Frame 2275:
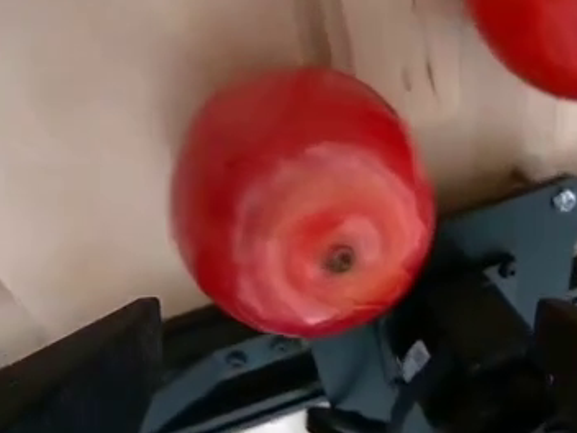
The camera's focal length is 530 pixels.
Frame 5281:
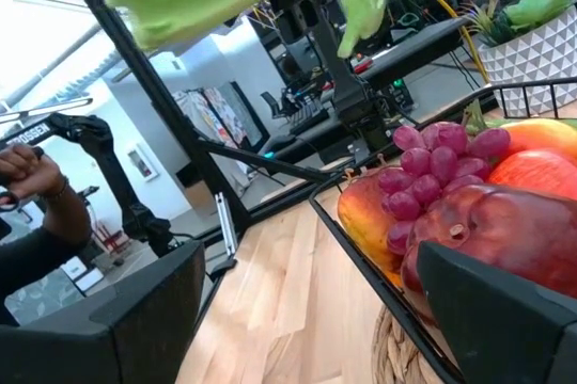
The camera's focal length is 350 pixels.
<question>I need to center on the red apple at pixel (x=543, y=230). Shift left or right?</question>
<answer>Right.</answer>
